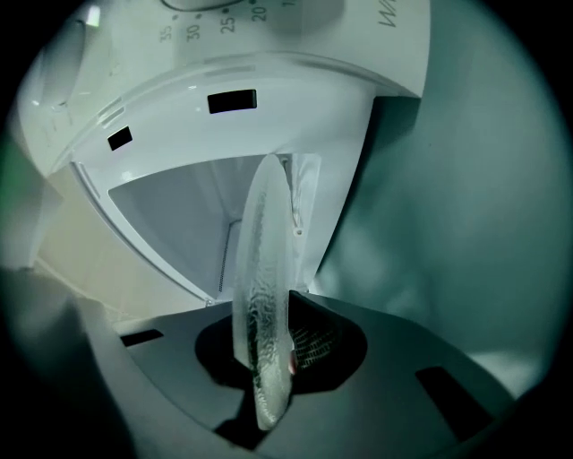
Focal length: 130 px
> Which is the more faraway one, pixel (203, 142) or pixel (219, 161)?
pixel (219, 161)
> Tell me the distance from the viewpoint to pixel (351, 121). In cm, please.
6.4 cm
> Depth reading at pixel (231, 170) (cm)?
32.9 cm
